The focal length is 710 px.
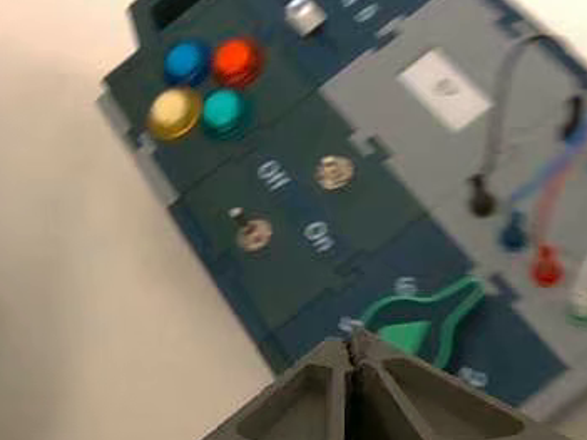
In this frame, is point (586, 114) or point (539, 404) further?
point (586, 114)

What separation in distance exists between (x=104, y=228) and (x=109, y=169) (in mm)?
47

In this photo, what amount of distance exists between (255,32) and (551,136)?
18.6 cm

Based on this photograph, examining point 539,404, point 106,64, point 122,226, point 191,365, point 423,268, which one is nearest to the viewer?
point 539,404

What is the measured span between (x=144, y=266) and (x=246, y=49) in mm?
168

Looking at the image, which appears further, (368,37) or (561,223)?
(368,37)

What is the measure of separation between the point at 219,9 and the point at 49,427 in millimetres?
294

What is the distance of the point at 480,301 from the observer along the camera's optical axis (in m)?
0.327

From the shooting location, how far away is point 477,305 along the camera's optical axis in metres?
0.326

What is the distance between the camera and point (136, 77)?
0.448 meters

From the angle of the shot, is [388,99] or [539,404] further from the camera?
[388,99]

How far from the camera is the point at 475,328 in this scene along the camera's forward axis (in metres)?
0.323

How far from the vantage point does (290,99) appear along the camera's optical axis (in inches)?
15.93

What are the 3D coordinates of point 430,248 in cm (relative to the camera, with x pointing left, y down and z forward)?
(-6.7, 1.4, 34.6)

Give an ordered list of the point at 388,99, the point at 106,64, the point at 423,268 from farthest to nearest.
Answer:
the point at 106,64 > the point at 388,99 > the point at 423,268

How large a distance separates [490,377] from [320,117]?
0.546 ft

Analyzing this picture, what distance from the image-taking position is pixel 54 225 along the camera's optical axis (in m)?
0.530

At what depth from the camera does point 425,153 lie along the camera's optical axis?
366 mm

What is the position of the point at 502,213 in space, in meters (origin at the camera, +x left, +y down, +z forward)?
(-0.101, -0.003, 0.341)

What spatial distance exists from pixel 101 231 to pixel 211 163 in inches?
5.79

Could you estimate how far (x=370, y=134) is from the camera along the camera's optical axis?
380mm

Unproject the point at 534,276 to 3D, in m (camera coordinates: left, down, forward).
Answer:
(-0.111, 0.026, 0.323)

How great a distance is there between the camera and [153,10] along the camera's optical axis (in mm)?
469
